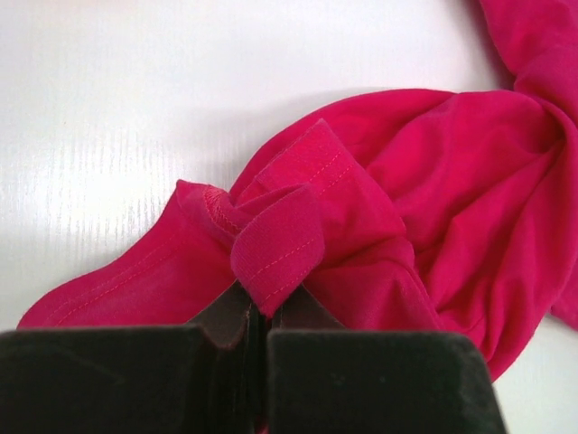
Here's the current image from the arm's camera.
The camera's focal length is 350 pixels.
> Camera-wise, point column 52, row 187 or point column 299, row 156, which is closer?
point column 299, row 156
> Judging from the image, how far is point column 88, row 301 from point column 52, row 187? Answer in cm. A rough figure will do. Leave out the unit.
7
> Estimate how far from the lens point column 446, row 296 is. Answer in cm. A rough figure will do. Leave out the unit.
19
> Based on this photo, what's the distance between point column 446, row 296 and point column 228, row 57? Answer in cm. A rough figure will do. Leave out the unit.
18
